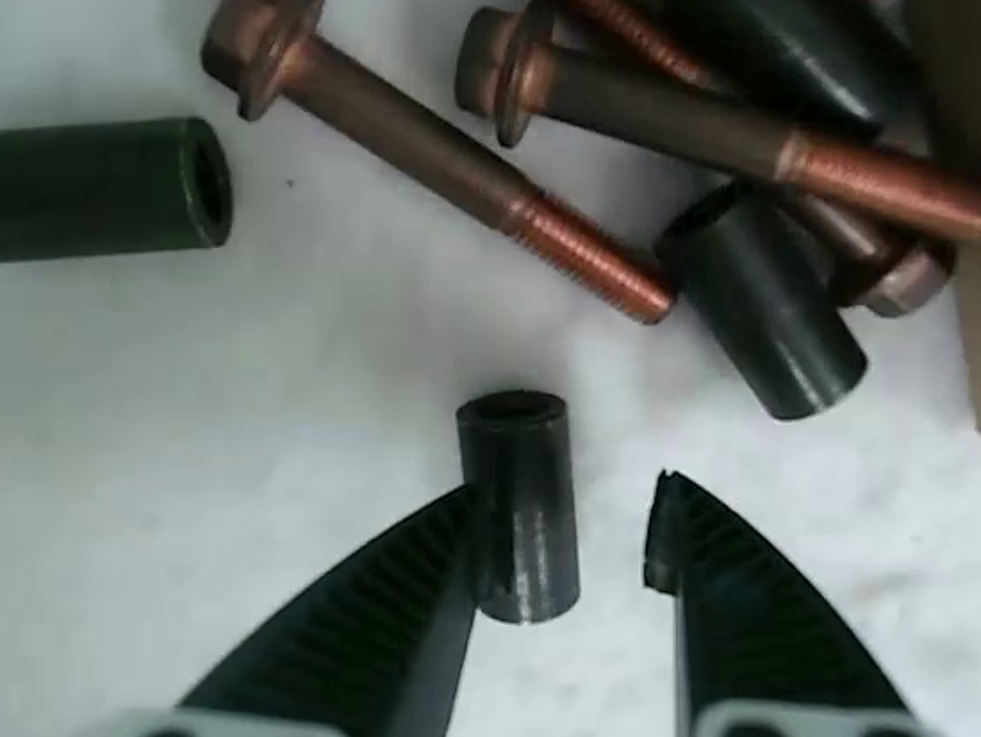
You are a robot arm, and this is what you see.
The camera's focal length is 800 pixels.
[request] How wide is the short black sleeve, for grasping purposes (centimeters)? Digits only.
[reply] 1.6
[request] Check the length of the short black sleeve. Give it in centimeters. Digits only.
[reply] 4.1
[request] Checking: how far is the copper bolt at (434, 163) from the short black sleeve at (518, 496) (centimeters)? Digits only.
[reply] 5.6
